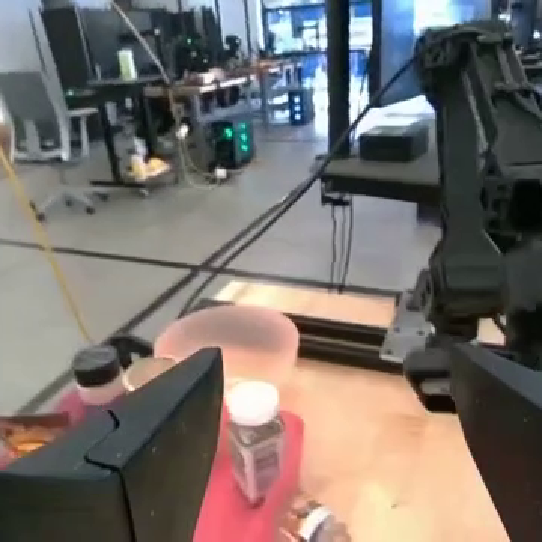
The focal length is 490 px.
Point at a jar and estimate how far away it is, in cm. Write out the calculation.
Pixel: (97, 369)
Edges: (75, 381), (120, 370)
Span in pixels = sqrt((120 - 75)**2 + (381 - 370)**2) = 46 px
Actual span ~ 4.3 cm
Distance = focal length * actual span / span in pixels = 490 * 4.3 / 46 = 45.8 cm
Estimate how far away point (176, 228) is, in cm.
351.9
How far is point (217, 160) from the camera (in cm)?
466.0
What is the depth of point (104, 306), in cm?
255.4
